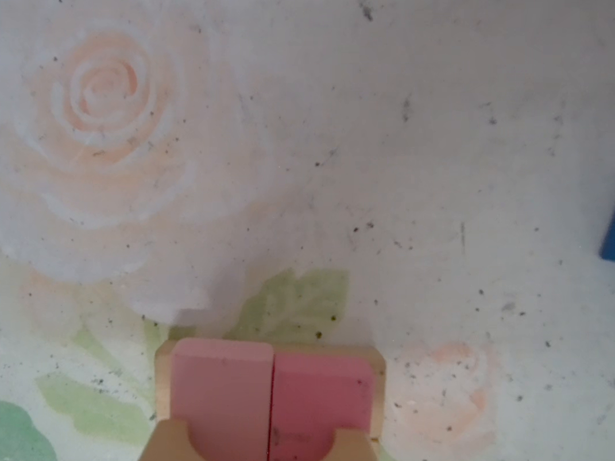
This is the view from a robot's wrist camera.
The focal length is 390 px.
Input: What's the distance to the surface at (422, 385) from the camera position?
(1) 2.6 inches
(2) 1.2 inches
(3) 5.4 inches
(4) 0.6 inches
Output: 3
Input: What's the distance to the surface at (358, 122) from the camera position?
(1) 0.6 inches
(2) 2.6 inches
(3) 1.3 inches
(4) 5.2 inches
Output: 4
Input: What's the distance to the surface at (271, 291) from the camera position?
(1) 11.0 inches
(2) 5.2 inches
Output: 2
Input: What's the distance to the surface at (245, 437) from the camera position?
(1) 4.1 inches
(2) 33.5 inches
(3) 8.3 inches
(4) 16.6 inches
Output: 1
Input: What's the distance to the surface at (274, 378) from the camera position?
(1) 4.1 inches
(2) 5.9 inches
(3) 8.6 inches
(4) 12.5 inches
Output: 1
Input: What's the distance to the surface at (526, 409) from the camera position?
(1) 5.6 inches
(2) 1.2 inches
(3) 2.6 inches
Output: 1
